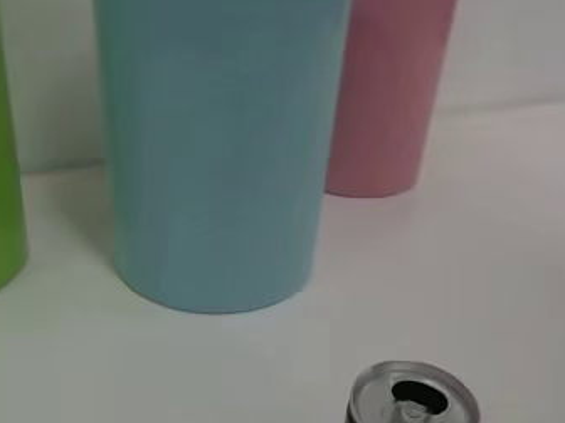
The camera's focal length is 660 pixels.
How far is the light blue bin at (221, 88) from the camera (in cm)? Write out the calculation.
True size ≈ 14.0 cm
Opposite edges: (104, 104), (329, 139)
Size in pixels = sqrt((329 - 104)^2 + (139 - 104)^2) = 228 px
Depth = focal length * true size / size in pixels = 660 * 14.0 / 228 = 40.5 cm
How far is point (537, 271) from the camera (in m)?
0.562
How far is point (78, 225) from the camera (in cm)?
52.9
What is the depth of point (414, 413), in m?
0.262
